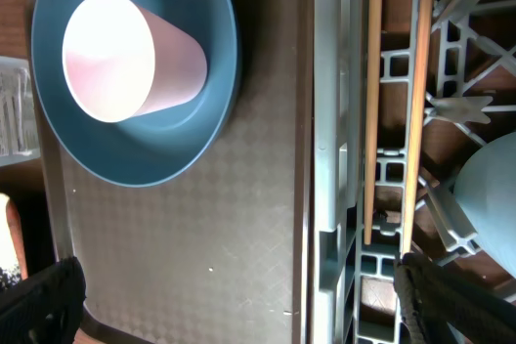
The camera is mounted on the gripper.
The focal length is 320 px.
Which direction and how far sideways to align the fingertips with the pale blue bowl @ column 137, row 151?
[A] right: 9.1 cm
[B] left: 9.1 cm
[B]
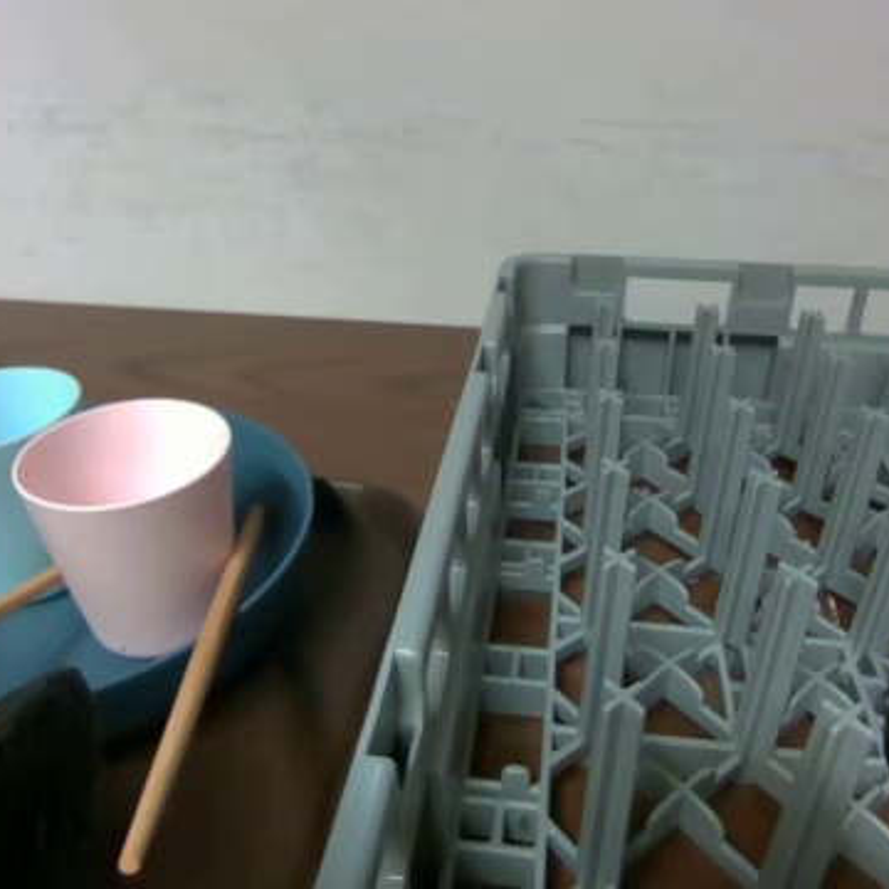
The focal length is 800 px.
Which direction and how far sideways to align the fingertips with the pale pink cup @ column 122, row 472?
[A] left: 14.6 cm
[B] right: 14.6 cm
[A]
